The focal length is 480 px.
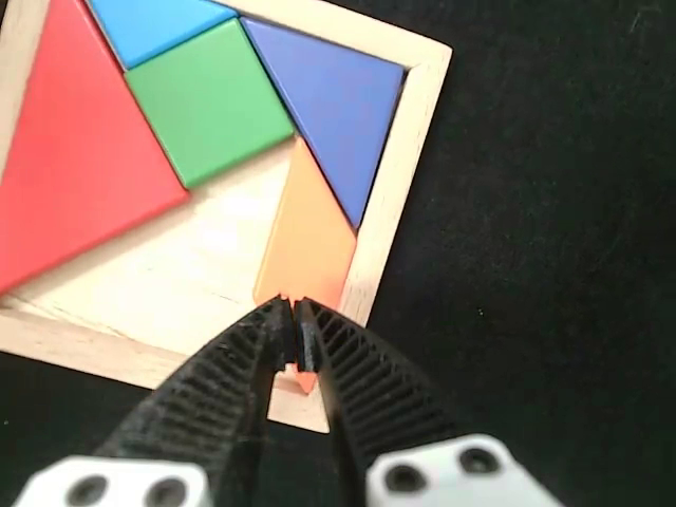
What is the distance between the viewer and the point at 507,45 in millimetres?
149

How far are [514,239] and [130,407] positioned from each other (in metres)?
0.133

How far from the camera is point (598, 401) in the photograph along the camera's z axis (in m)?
0.160

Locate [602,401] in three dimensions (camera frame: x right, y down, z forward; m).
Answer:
(0.090, 0.052, 0.161)

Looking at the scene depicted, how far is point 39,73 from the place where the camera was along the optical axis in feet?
0.448

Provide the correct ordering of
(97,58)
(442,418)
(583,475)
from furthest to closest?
(583,475) → (97,58) → (442,418)

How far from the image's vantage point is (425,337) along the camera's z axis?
155 mm

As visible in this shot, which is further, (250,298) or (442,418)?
(250,298)

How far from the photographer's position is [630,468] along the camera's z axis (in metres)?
0.163

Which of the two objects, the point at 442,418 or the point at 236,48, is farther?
the point at 236,48

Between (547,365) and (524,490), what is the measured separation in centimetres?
9.6

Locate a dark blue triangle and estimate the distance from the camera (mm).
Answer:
[333,100], 141 mm

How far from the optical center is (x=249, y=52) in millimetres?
138

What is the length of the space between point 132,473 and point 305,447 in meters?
0.090

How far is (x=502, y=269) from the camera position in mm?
155

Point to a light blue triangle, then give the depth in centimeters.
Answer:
(160, 25), 13.7 centimeters

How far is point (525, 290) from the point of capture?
0.511 ft

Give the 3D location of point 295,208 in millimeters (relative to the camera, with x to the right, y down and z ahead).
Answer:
(-11, -11, 143)

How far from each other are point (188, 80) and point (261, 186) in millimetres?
36
